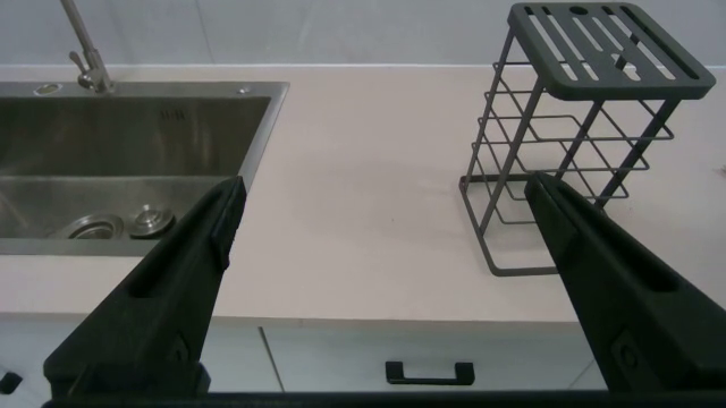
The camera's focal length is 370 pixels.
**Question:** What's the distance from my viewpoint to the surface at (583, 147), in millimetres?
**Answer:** 531 millimetres

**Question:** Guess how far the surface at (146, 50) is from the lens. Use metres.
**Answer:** 0.718 metres

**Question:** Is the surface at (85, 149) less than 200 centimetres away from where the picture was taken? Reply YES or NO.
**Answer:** YES

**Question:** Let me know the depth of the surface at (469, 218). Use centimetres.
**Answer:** 42.0 centimetres

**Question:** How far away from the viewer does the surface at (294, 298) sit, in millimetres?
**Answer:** 341 millimetres

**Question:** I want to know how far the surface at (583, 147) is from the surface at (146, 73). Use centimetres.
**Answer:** 77.6 centimetres

